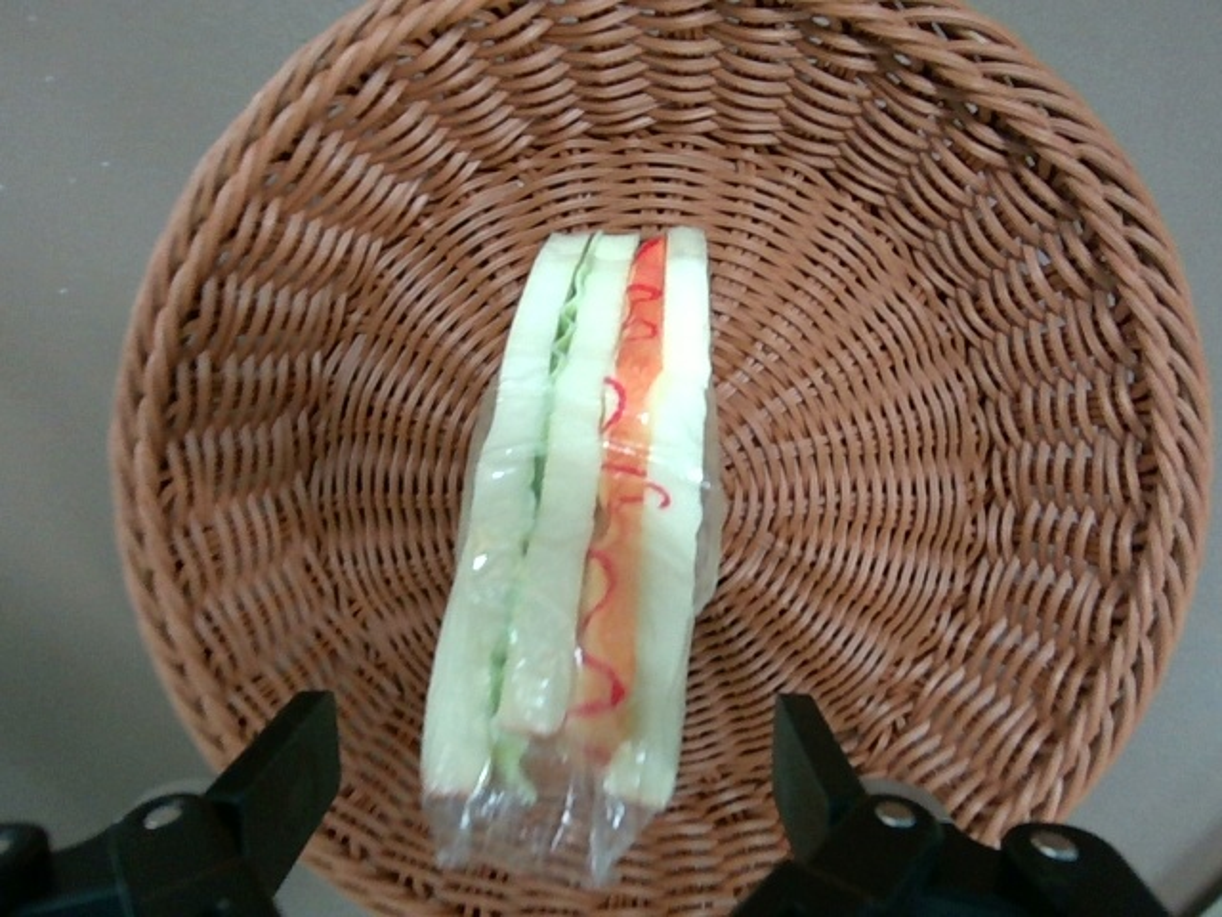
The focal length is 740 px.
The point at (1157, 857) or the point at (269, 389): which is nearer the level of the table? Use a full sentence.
The one that's lower is the point at (1157, 857).

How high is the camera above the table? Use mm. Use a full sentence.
The lens's height over the table is 248 millimetres.

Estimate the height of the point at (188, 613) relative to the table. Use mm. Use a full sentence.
The point at (188, 613) is 49 millimetres above the table.

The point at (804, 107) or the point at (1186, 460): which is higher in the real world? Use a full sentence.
Of the point at (804, 107) and the point at (1186, 460), the point at (1186, 460) is higher.

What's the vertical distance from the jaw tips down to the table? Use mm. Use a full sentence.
To bring its tips level with the table, the hand must descend 95 millimetres.

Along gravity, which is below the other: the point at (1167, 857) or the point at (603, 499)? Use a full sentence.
The one that's lower is the point at (1167, 857).

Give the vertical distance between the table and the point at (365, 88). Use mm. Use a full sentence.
The point at (365, 88) is 50 millimetres above the table.

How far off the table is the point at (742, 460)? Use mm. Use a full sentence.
Measured up from the table, the point at (742, 460) is at 16 millimetres.

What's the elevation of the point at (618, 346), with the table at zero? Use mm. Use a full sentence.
Measured up from the table, the point at (618, 346) is at 64 millimetres.

